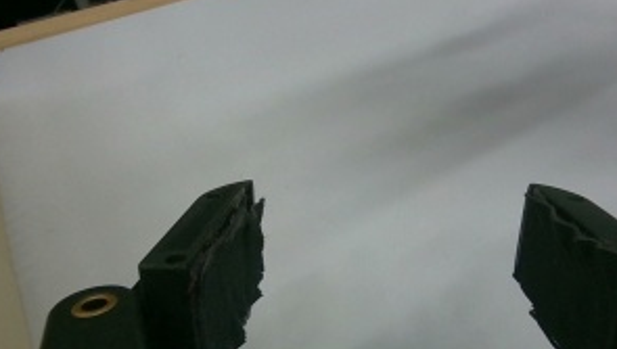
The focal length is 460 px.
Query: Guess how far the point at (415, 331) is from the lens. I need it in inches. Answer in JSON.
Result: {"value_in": 6.6}
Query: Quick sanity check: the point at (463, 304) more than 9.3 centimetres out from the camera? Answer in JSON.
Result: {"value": true}
